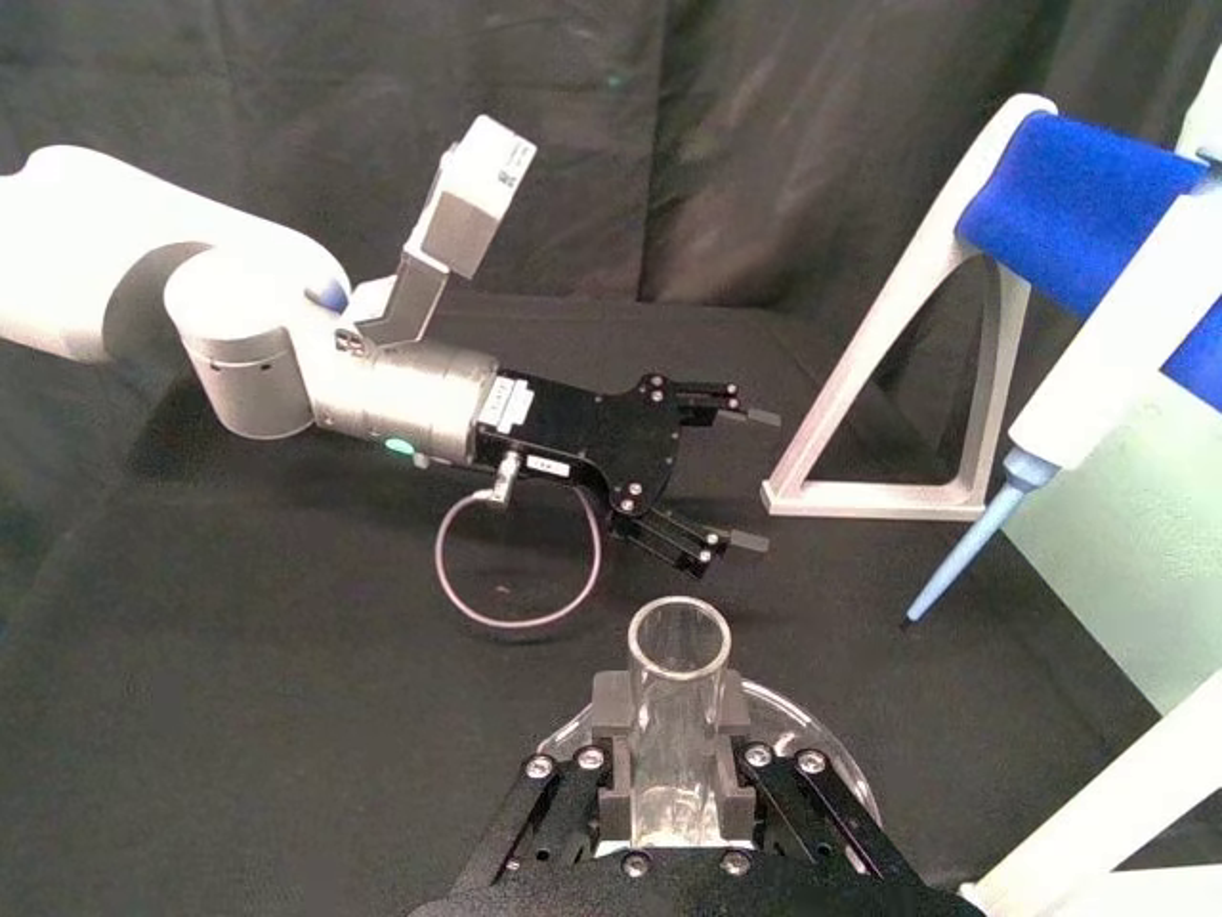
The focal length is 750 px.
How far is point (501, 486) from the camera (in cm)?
35.5
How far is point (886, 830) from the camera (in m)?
0.349
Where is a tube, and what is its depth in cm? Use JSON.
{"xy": [676, 635], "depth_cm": 14.4}
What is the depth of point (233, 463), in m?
0.495
